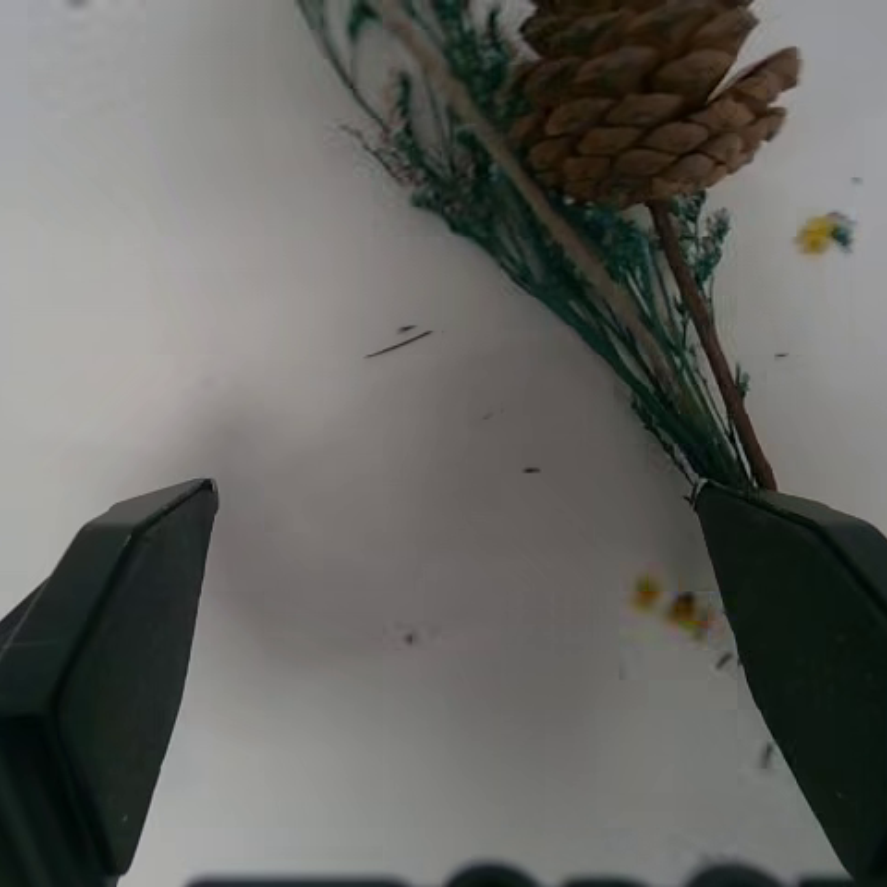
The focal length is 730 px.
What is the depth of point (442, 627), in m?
0.121
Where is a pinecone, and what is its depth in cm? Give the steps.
Pixel: (631, 124)
Edge pixels: (529, 103), (773, 103)
Size in the image = 773 - 529 = 244 px
Physical size ≈ 3.3 cm
Depth = focal length · physical size / size in the image = 730 · 3.3 / 244 = 9.9 cm
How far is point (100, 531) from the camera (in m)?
0.077
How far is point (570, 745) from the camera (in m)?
0.117
